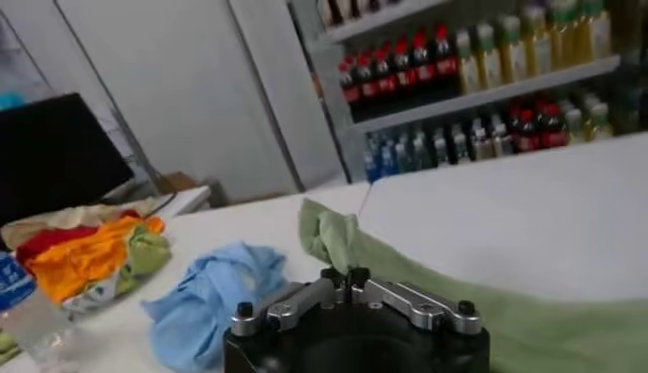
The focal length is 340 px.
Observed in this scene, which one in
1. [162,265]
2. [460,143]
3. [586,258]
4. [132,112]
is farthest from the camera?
[132,112]

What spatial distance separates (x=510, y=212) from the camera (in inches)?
17.34

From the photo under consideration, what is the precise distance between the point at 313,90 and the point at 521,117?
45.86 inches

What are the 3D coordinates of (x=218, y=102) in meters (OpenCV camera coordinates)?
(-0.700, -0.586, 2.202)

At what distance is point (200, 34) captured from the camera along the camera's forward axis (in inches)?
79.27

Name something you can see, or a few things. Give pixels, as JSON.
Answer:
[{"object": "green fabric", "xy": [334, 238]}]

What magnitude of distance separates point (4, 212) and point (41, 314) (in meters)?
0.883

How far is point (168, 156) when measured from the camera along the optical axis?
2543 millimetres

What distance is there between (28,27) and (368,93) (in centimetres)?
258.1

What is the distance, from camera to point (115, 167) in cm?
141.7

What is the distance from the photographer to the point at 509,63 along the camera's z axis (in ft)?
3.631

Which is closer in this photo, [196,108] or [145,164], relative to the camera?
[196,108]

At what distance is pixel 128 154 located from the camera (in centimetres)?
253.9

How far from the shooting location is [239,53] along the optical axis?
78.75 inches

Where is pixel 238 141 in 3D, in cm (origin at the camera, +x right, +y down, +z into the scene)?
(-59.2, -34.7, 230.5)

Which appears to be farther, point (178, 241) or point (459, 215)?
point (178, 241)

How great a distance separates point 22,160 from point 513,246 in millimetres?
1478

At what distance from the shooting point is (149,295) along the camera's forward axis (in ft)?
1.885
